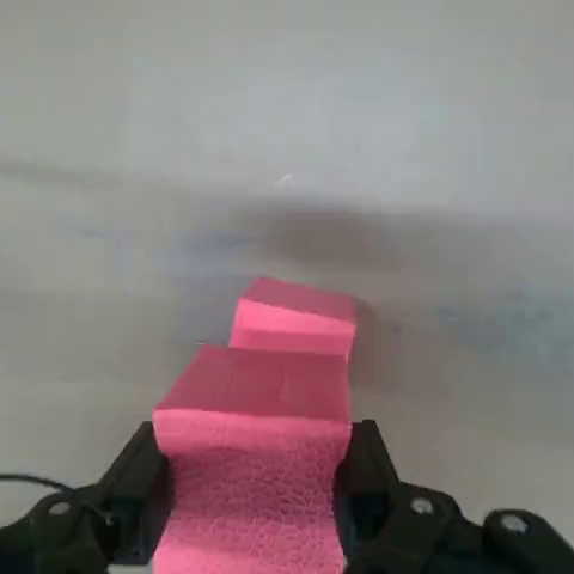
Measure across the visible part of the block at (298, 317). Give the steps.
Physical size ≈ 6.2 cm
Opposite edges: (236, 310), (356, 324)
Size in the image = √((356 - 236)² + (324 - 310)²) = 121 px
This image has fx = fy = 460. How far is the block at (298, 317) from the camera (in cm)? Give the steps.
Depth = focal length · physical size / size in the image = 460 · 6.2 / 121 = 23.6 cm
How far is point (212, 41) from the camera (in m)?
0.263
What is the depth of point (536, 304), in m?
0.280
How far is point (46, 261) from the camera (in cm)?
30.2
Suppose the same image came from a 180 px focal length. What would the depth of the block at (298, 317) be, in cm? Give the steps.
Depth = focal length · physical size / size in the image = 180 · 6.2 / 121 = 9.2 cm
